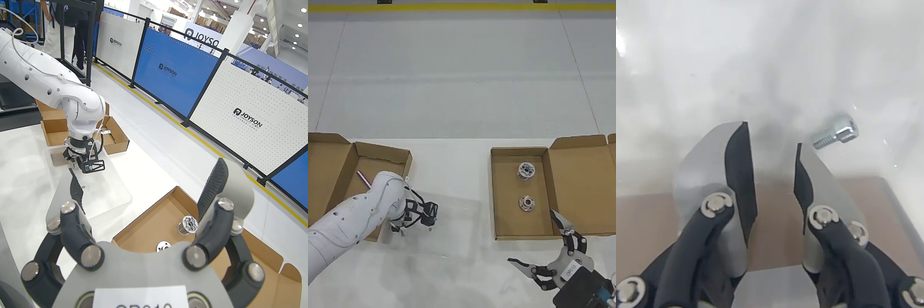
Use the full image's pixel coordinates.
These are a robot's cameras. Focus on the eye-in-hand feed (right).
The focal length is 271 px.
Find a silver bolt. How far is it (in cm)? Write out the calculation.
Pixel: (835, 131)
Endpoints: (811, 138), (856, 124)
Apparent span = sqrt((856 - 811)^2 + (138 - 124)^2) = 47 px
Real span: about 2.2 cm
Distance = focal length * real span / apparent span = 271 * 2.2 / 47 = 12.7 cm
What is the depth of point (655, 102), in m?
0.112
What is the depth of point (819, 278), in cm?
9.1
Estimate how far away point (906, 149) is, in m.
0.158
